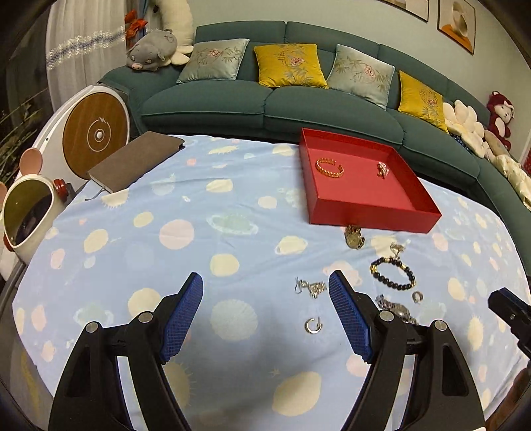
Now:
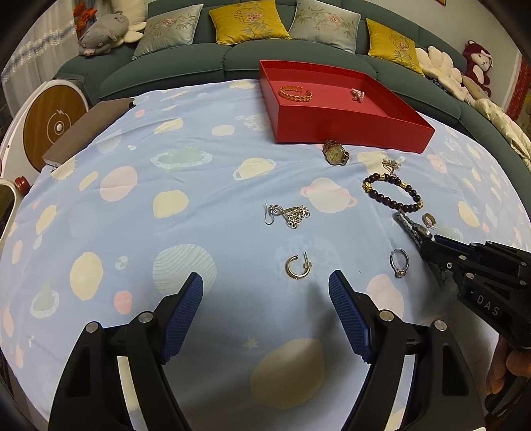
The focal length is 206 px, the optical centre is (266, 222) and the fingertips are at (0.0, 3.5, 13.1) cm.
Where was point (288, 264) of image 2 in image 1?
[306, 323]
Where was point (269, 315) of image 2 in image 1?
[289, 354]
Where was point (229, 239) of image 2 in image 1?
[268, 301]
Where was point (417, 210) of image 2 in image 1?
[409, 288]
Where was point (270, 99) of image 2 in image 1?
[308, 177]
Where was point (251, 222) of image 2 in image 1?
[285, 290]
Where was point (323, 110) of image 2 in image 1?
[350, 203]
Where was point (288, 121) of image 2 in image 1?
[321, 208]
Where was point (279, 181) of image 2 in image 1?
[308, 260]
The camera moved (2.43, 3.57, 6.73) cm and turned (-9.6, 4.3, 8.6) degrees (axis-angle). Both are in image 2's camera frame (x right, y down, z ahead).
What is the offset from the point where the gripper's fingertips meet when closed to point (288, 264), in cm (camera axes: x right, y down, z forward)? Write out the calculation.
In image 1: (306, 323)
Lens distortion: too large to triangulate
Depth by eye: about 14.5 cm
Right of the camera = (x - centre x) * depth / focal length = (288 - 266) * 14.5 / 206 = 1.5 cm
Down from the camera = (y - centre y) * depth / focal length = (264 - 222) * 14.5 / 206 = 3.0 cm
Offset = (right, down, depth) - fingertips = (1.5, 3.0, 14.5) - (0.0, 3.5, 13.1) = (1.5, -0.5, 1.4) cm
Between the fingers? no
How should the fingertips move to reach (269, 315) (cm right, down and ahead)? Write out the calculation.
In image 1: (289, 354)
Lens distortion: too large to triangulate
Depth by eye: about 12.5 cm
Right of the camera: about 0.2 cm
Down from the camera: about 6.1 cm
Offset = (right, down, depth) - fingertips = (0.2, 6.1, 12.5) - (0.0, 3.5, 13.1) = (0.2, 2.6, -0.6) cm
Between the fingers? no
